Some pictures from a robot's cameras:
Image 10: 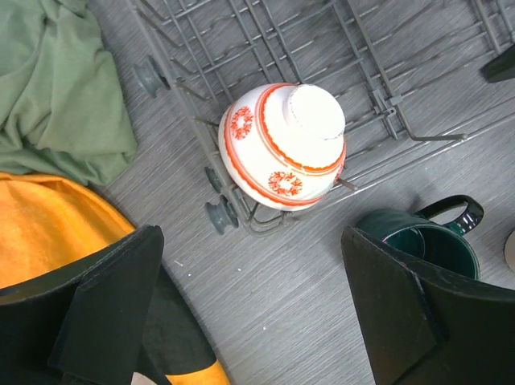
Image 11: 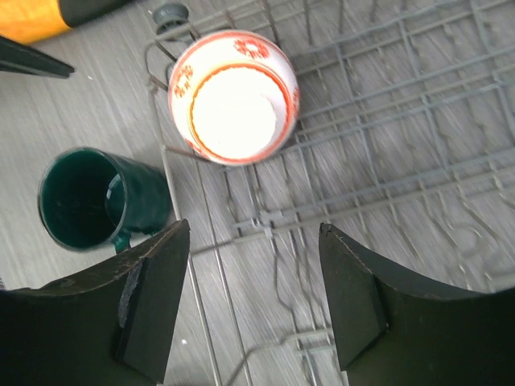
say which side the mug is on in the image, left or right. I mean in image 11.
Left
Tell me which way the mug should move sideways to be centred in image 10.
Left
